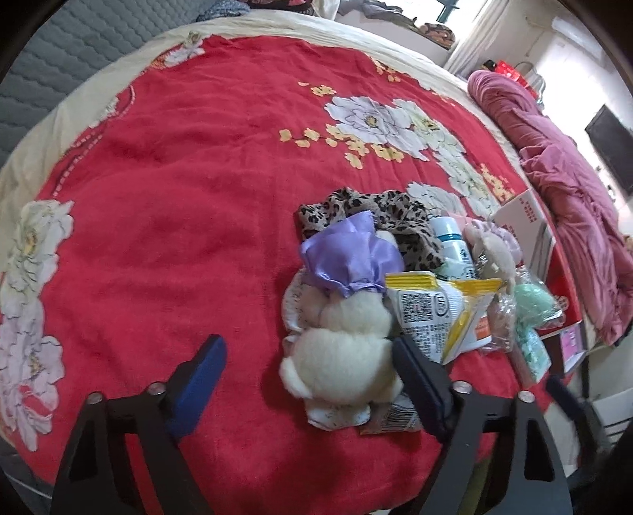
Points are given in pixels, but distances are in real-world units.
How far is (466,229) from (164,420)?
244 mm

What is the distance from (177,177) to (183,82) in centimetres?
22.8

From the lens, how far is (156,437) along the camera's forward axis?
46 millimetres

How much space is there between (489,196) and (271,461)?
17.13 inches

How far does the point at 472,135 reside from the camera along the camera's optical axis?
0.439m

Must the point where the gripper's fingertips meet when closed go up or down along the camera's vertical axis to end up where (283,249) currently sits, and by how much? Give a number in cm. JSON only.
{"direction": "up", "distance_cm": 4.9}

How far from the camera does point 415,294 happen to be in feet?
0.377

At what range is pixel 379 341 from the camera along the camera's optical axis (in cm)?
10.9

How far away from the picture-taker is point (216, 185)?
169 millimetres

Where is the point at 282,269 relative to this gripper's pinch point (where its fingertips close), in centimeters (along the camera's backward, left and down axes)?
(-2.8, 1.9, -3.6)

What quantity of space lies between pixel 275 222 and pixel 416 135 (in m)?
0.303

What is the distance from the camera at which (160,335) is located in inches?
4.73

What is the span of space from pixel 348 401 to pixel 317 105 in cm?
33.6

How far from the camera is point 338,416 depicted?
114mm

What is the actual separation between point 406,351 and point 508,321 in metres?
0.161

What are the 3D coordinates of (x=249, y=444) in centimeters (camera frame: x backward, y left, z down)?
(-10.8, 3.5, 9.6)

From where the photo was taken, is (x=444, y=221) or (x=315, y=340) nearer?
(x=315, y=340)

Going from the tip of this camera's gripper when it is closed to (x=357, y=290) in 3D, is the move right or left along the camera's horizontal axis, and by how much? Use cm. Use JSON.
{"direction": "right", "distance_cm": 2.2}

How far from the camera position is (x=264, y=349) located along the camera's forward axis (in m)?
0.135

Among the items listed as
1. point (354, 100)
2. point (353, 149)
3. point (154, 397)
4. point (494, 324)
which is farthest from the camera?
point (354, 100)

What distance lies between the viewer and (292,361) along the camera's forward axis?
11.5 centimetres

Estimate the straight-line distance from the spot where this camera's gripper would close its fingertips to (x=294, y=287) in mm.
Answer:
32

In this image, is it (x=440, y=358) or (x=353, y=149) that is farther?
(x=353, y=149)

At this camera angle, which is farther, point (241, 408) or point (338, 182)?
point (338, 182)

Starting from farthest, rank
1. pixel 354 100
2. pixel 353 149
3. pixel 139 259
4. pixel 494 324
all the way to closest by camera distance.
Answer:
pixel 354 100, pixel 353 149, pixel 494 324, pixel 139 259

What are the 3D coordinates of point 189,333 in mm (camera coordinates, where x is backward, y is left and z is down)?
(-126, 71, 36)

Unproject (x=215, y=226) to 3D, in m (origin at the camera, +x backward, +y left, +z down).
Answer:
(-0.156, 0.066, -0.030)
